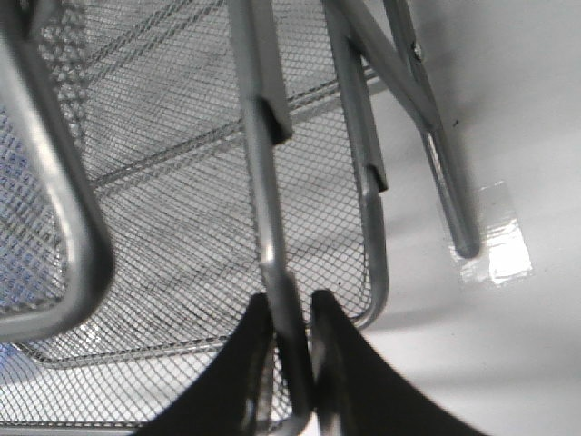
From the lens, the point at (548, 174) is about 18 cm away.
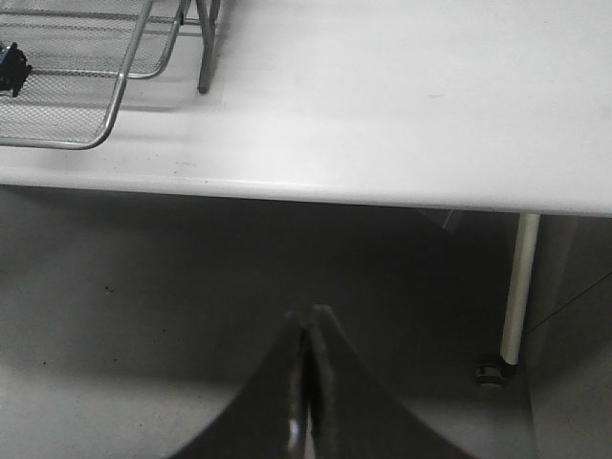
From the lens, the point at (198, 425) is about 103 cm away.
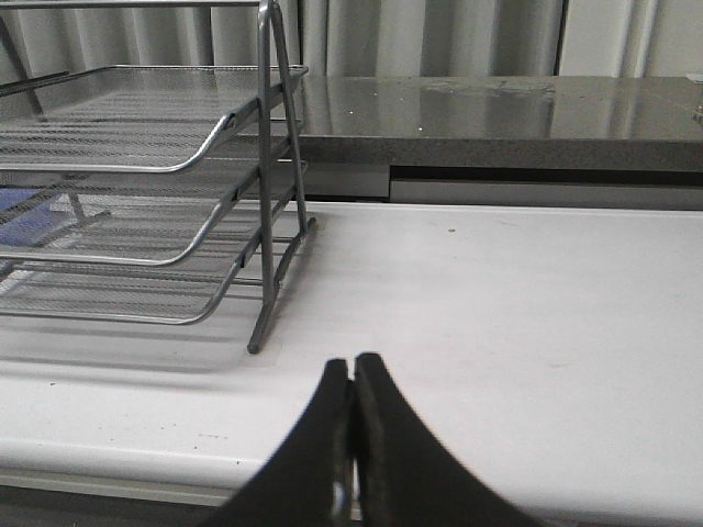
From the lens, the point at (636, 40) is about 116 cm away.
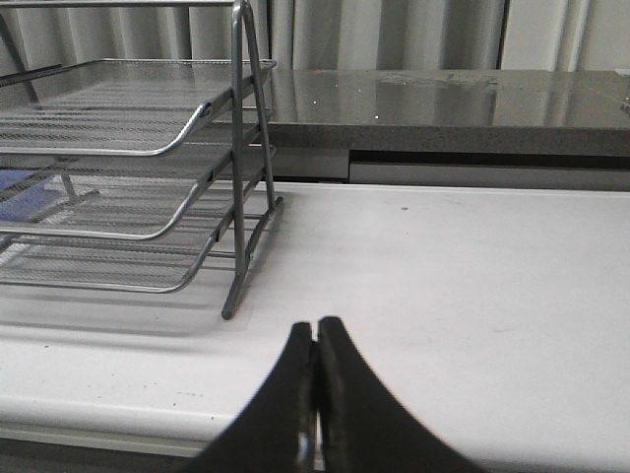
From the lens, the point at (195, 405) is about 36 cm away.
